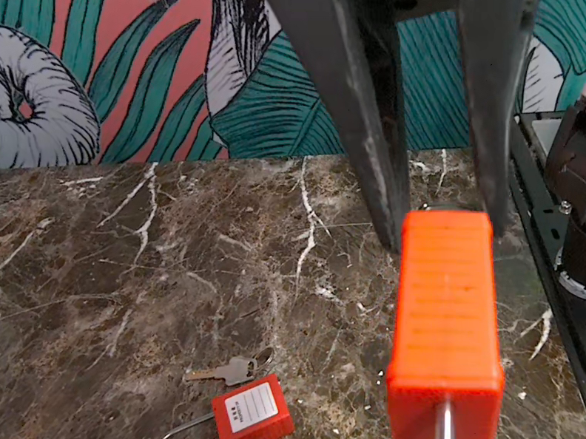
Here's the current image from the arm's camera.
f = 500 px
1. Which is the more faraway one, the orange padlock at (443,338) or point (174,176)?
Point (174,176)
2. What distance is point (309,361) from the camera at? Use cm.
39.7 cm
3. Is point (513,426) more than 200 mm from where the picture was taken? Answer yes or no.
Yes
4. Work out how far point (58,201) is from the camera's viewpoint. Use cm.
63.3 cm
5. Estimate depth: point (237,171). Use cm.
62.9 cm
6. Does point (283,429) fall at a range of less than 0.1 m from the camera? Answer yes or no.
No
